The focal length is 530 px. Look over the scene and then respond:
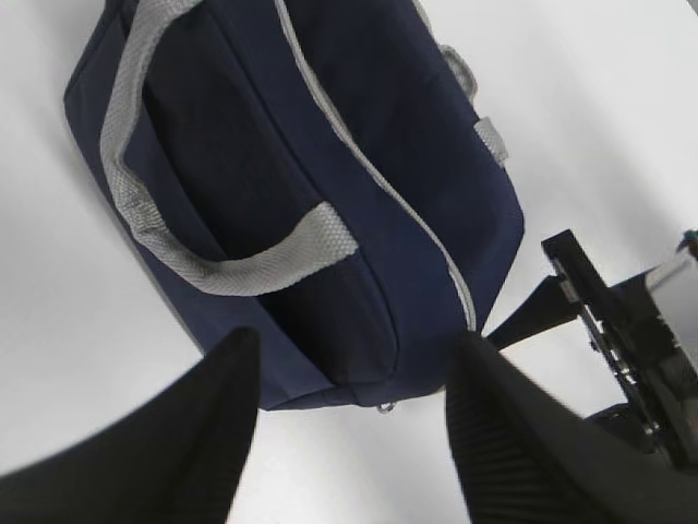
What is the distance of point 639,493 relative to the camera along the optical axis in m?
0.06

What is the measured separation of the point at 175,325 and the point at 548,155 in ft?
1.17

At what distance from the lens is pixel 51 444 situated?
13.18 inches

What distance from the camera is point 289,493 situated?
375 mm

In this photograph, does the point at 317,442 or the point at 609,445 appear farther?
the point at 317,442

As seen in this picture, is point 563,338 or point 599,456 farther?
point 563,338

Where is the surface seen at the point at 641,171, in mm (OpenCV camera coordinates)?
(286, -71, 529)

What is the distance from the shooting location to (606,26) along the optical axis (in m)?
0.56

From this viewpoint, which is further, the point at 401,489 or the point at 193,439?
the point at 401,489

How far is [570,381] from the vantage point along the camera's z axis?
46.0 centimetres

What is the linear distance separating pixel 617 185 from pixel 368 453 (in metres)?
0.34

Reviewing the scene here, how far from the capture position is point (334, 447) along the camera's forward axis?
15.30 inches

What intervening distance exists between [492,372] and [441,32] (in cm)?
44.8

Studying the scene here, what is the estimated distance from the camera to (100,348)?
357 millimetres

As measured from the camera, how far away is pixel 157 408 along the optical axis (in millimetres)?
82

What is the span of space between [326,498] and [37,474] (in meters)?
0.35

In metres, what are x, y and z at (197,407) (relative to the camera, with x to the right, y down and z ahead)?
(-0.023, 0.025, 0.082)
